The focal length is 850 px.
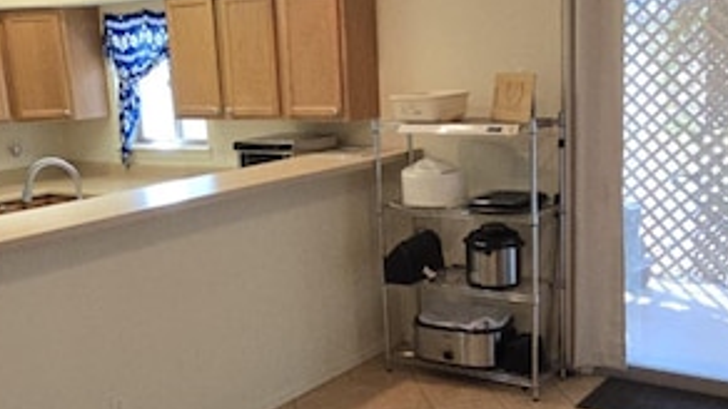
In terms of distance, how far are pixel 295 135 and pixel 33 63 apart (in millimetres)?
1997

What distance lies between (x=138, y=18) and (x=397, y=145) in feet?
7.28

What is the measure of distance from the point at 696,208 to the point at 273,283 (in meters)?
2.11

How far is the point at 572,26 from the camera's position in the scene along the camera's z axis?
411 centimetres

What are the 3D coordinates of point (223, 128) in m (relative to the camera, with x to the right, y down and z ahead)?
(-0.94, -0.50, 5.74)

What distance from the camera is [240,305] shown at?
13.0ft

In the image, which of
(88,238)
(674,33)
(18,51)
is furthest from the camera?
(18,51)

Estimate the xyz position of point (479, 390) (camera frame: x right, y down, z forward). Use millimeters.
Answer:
(596, 958, 4313)

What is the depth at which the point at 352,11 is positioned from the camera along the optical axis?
4700 millimetres

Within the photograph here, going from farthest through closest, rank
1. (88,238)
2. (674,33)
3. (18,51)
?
(18,51) → (674,33) → (88,238)

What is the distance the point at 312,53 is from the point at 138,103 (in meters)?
1.91

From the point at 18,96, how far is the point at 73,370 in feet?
10.5

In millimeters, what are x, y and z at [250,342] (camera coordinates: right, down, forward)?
(-541, 663, 4014)

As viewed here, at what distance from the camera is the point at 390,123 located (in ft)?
14.4

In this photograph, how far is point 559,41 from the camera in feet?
14.1

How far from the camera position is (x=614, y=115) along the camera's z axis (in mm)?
4131

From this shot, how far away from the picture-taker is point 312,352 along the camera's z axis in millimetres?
4412

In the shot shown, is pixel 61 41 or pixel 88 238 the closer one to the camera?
pixel 88 238

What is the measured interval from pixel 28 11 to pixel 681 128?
4.22 m

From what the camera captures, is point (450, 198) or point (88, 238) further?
point (450, 198)

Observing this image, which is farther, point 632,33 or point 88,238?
point 632,33

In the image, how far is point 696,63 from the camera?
409 cm

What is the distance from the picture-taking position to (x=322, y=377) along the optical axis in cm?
447
